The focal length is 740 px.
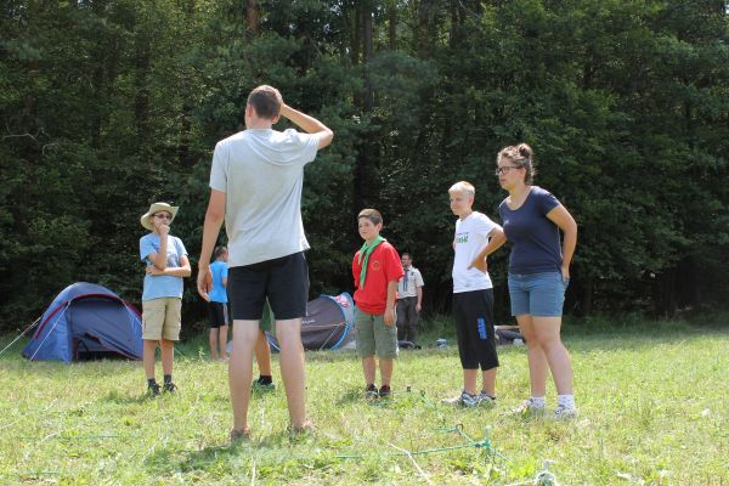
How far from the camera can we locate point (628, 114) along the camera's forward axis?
17.6 meters

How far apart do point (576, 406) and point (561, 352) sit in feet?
2.08

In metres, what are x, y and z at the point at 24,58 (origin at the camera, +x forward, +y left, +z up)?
(14.64, 6.74, 3.65)

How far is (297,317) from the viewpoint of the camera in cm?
391

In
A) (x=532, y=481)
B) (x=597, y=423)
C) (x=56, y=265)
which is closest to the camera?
(x=532, y=481)

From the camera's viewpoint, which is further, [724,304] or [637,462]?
[724,304]

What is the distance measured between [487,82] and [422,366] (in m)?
10.9

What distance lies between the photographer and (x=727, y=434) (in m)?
3.89

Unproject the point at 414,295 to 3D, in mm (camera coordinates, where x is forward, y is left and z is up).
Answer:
(12820, -877, -919)

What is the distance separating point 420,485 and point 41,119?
15601 millimetres

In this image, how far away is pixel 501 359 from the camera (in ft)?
29.0

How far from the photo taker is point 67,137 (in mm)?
16531

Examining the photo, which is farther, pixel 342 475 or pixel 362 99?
pixel 362 99

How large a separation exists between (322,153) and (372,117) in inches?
106

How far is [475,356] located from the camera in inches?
203

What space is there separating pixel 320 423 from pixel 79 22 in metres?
14.7

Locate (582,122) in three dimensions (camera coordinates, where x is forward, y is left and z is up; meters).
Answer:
(16.42, -4.86, 2.69)

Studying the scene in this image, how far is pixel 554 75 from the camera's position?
54.7 ft

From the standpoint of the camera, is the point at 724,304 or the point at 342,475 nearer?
the point at 342,475

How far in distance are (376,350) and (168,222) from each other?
6.40 feet

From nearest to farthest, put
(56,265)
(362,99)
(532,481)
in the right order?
1. (532,481)
2. (56,265)
3. (362,99)

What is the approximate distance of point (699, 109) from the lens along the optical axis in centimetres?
1773

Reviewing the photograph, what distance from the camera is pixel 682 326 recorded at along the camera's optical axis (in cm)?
1644
